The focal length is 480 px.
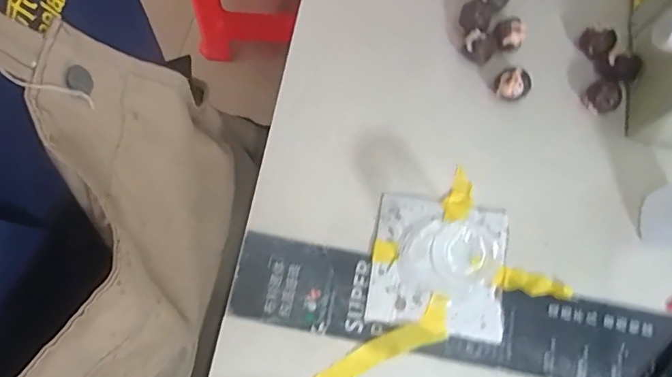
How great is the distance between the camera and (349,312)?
0.327 m

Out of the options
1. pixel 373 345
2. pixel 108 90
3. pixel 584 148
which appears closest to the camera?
pixel 108 90

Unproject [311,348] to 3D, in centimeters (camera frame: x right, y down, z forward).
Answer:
(-1.6, 10.7, 32.0)

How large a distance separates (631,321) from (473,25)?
0.240 meters

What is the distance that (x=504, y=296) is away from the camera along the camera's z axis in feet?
1.089

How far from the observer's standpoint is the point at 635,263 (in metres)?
0.338

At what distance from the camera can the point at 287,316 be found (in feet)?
1.066

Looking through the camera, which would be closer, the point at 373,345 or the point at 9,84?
the point at 9,84

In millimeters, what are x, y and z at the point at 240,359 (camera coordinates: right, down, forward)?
(-65, 116, 323)

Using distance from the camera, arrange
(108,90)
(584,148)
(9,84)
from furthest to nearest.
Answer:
(584,148), (108,90), (9,84)

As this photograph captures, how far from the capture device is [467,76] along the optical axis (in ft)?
1.227

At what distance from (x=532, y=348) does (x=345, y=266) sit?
138mm

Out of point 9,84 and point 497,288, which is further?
point 497,288

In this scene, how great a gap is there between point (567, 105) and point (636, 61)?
59 millimetres

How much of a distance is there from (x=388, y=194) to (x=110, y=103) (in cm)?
19.3

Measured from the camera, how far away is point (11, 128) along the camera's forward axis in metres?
0.192

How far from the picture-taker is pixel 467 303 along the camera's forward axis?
0.324 metres

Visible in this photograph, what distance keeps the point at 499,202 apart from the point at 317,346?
0.163 m

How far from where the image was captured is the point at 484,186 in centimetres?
34.7

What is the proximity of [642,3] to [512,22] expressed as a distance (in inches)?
4.23

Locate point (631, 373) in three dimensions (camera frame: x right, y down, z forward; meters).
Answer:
(0.198, 0.124, 0.320)

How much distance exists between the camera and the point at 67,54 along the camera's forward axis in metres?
0.209

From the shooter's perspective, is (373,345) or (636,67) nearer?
(373,345)
